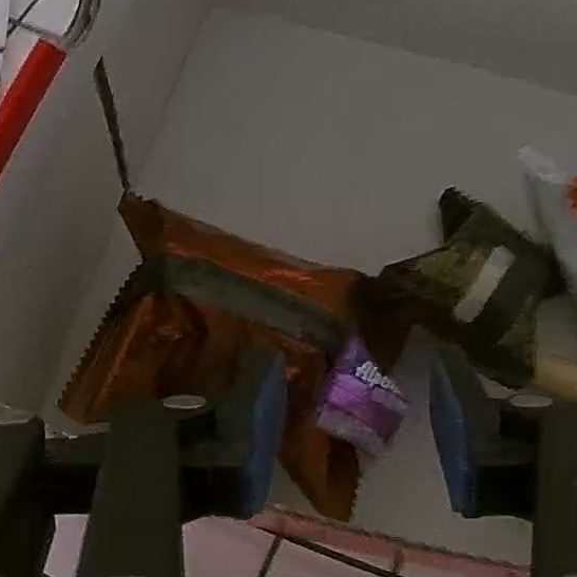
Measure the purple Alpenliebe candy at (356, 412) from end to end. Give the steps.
Real size ≈ 2.2 cm
Endpoints: (342, 439), (381, 369)
Size in pixels = √((381 − 342)² + (439 − 369)²) = 80 px
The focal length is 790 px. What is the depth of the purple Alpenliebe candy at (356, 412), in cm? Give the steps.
Depth = focal length × real size ÷ size in pixels = 790 × 2.2 ÷ 80 = 21.7 cm
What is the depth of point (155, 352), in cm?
20.5
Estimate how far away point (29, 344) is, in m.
0.205
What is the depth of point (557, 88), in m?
0.325
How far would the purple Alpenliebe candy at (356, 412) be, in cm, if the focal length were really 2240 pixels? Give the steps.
Depth = focal length × real size ÷ size in pixels = 2240 × 2.2 ÷ 80 = 61.6 cm
